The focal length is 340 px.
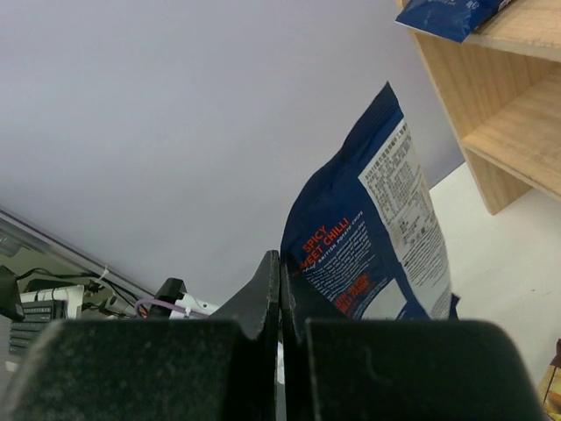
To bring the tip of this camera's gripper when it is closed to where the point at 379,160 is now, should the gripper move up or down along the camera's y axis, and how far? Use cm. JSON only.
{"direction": "up", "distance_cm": 4.3}

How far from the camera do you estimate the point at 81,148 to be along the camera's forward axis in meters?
0.601

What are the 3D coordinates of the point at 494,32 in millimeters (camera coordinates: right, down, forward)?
(198, -170, 318)

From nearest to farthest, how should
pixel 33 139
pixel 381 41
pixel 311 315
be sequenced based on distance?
pixel 311 315
pixel 33 139
pixel 381 41

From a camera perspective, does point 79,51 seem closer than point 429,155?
Yes

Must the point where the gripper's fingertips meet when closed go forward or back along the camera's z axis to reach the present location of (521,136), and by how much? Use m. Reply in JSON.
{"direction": "forward", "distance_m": 0.338}

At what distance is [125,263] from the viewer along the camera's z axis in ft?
2.455

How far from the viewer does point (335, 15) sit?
594 mm

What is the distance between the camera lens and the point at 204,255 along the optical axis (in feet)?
2.604

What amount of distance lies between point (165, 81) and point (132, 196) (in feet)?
0.767

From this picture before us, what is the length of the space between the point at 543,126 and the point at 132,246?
757 millimetres

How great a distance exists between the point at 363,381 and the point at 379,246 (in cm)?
14.4

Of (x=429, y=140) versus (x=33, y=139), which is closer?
(x=33, y=139)

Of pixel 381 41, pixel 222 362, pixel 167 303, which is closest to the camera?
pixel 222 362

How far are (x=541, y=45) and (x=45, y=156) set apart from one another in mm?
702

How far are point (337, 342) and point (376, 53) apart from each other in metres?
0.713

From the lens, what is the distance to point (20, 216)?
24.88 inches

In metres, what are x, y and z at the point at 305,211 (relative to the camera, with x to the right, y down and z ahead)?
(0.009, -0.001, 0.143)

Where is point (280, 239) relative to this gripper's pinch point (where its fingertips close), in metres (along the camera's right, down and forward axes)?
(-0.008, 0.042, 0.678)

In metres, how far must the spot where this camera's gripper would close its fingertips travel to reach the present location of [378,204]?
0.052

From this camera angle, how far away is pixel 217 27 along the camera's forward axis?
22.01 inches

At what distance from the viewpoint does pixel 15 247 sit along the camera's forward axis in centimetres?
64.0

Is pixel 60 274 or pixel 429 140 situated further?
pixel 429 140

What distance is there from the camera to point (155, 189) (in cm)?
67.7

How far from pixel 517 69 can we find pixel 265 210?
1.694 ft

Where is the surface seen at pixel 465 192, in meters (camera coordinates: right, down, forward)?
(0.398, -0.047, 0.745)

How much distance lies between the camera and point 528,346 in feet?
1.688
